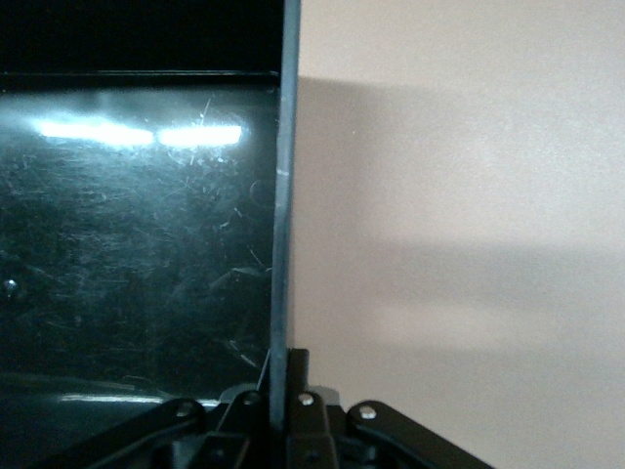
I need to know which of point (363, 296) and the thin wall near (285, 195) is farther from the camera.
Point (363, 296)
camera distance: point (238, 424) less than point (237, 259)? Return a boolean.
True
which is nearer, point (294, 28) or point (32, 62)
Point (294, 28)
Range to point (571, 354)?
7.9 inches
